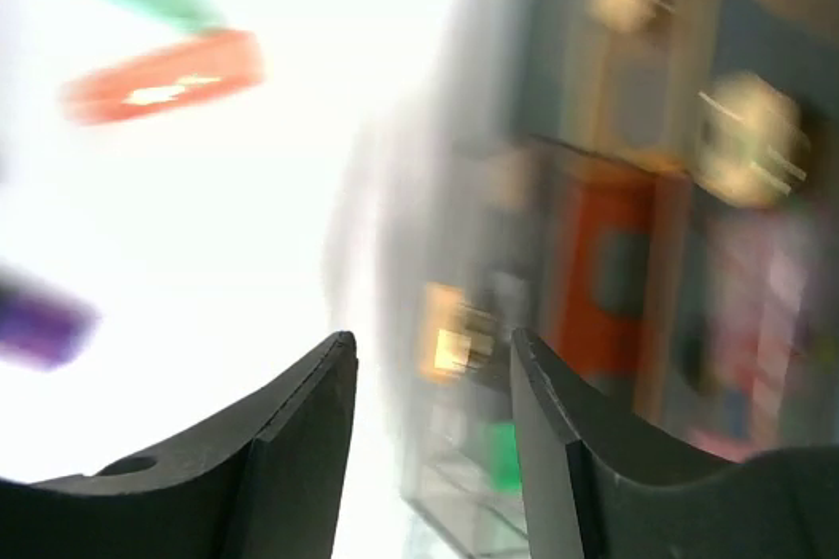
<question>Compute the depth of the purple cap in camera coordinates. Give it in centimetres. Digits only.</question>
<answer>27.3</answer>
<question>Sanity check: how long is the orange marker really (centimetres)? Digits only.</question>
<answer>9.2</answer>
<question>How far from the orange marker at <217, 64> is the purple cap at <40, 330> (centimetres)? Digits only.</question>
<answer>14.5</answer>
